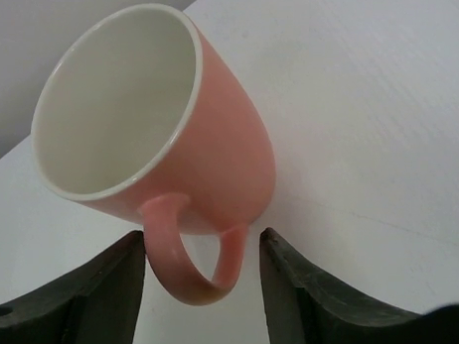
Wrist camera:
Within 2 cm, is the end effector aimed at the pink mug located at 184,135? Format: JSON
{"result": false}
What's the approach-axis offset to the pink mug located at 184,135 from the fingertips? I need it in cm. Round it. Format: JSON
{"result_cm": 1}
